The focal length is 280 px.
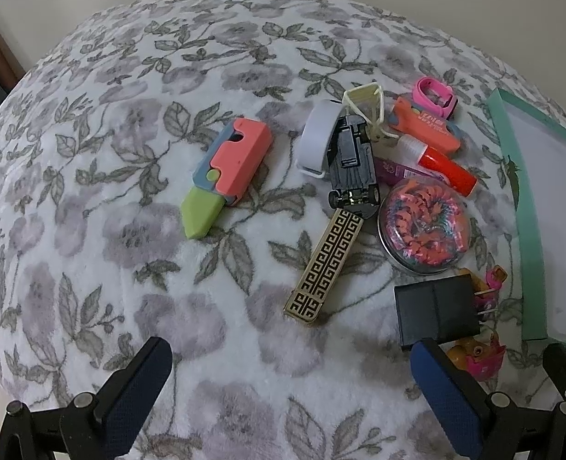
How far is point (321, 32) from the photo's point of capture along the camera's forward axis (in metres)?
0.313

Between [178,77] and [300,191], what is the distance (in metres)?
0.207

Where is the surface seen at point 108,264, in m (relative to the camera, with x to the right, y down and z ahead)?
(-0.139, 0.024, 0.194)

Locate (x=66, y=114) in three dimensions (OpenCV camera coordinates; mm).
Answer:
(-285, -162, 270)

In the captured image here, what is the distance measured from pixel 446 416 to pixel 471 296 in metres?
0.099

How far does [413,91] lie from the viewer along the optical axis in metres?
0.257

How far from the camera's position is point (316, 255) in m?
0.181

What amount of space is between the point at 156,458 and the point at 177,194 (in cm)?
20.5

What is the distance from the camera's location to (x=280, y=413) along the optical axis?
15.5 centimetres

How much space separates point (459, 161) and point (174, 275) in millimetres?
271

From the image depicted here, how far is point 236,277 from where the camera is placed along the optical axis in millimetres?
191

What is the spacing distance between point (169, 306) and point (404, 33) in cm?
45.9

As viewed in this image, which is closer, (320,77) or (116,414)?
(116,414)

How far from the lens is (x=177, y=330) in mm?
176

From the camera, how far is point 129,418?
0.213ft

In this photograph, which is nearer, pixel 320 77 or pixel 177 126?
pixel 177 126

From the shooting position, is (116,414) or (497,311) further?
(497,311)

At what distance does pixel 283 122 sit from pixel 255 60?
0.112m

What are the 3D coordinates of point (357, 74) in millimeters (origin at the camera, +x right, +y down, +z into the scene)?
(81, -175, 275)

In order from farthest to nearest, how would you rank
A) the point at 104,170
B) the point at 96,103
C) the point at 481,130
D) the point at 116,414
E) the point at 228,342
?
the point at 96,103, the point at 481,130, the point at 104,170, the point at 228,342, the point at 116,414

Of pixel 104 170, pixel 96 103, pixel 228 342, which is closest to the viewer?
pixel 228 342

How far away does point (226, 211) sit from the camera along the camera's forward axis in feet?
0.688

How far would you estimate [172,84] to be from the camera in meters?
0.272
